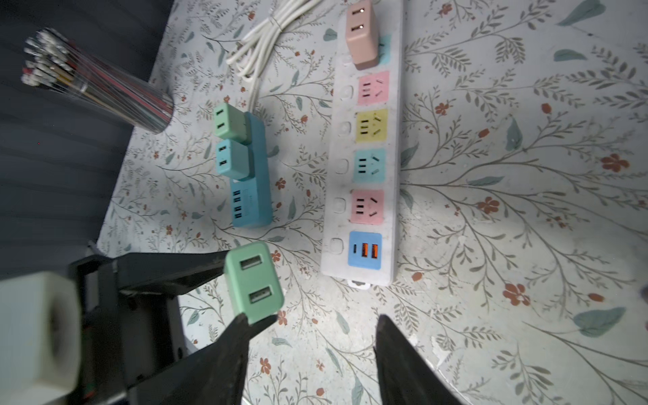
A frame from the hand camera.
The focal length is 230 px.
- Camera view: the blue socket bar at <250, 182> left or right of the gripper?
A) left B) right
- A
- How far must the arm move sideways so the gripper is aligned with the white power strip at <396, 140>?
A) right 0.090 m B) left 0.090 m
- A
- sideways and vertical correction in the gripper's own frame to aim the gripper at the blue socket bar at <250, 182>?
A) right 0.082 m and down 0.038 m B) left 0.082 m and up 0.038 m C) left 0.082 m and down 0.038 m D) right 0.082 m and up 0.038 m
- C
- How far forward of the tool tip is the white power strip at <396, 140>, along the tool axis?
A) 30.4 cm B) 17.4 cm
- B
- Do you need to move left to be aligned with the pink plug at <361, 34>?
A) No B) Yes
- A
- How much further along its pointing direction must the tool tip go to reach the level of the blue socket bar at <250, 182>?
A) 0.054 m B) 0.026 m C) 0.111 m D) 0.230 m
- D
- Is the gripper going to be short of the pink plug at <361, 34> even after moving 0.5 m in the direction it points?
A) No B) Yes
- A
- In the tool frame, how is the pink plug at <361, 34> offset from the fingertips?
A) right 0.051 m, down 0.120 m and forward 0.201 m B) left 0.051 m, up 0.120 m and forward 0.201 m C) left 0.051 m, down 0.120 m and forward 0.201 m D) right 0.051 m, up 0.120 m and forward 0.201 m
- D
